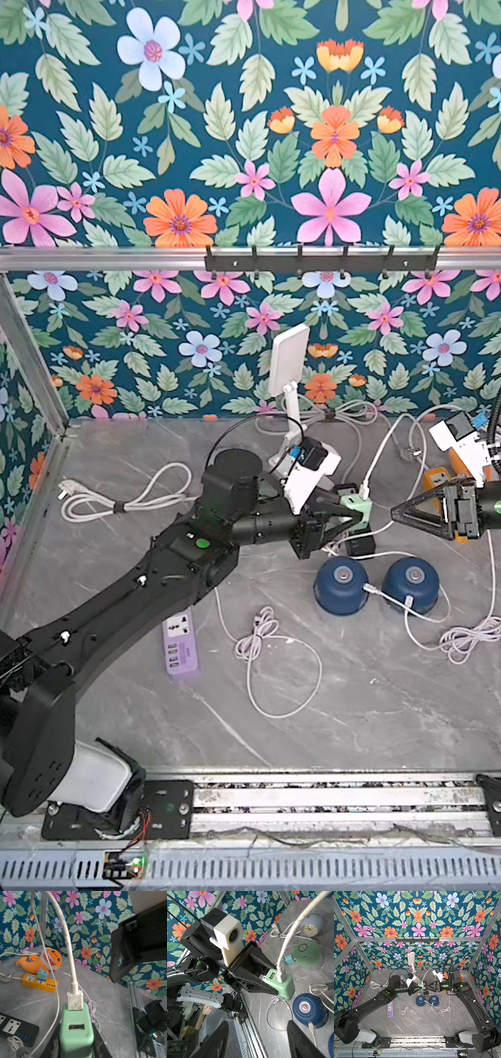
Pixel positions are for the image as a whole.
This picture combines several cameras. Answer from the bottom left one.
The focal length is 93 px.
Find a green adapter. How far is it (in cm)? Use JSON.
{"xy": [76, 1025], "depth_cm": 7.4}
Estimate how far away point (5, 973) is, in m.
0.45
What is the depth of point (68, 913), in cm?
61.1
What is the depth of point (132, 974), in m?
0.66
